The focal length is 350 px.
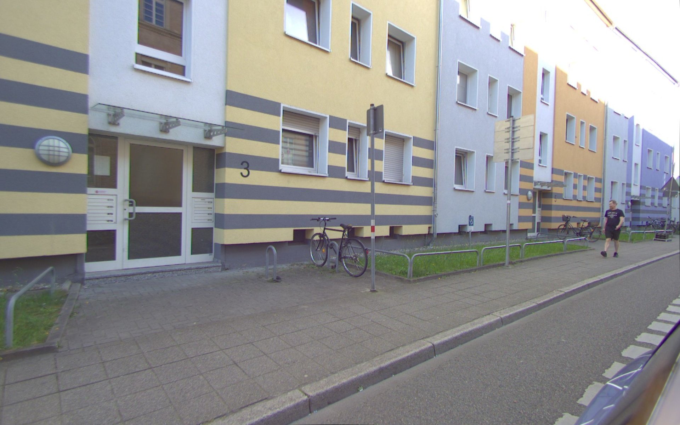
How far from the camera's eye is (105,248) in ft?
18.5

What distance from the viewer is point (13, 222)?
460 centimetres

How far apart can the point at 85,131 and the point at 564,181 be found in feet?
62.4

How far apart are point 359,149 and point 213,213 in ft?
13.5

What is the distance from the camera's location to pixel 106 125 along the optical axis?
5.33m

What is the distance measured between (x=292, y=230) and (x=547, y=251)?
7.93m

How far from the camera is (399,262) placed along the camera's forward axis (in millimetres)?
7500

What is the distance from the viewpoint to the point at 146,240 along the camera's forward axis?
19.8 feet

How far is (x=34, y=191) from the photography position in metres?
4.73

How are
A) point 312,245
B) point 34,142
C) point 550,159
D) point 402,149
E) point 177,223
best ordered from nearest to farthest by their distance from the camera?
point 34,142 < point 177,223 < point 312,245 < point 402,149 < point 550,159

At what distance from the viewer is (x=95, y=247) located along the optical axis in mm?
5586

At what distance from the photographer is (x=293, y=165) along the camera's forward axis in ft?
25.9

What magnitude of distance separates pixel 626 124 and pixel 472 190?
17964mm

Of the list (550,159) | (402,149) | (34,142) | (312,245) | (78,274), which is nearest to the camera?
(34,142)

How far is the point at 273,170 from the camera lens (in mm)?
7158

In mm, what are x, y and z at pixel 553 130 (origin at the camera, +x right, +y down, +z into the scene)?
(10175, -3504, 16383)

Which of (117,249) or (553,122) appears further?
(553,122)

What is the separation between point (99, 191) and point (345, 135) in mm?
5132

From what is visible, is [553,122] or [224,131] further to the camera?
[553,122]

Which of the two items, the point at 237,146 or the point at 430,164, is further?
the point at 430,164

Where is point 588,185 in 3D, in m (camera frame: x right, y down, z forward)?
(13.76, -1.21, 19.15)

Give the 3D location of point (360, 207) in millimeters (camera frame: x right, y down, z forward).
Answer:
(623, -38, 8861)

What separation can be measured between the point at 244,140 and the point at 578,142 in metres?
18.4
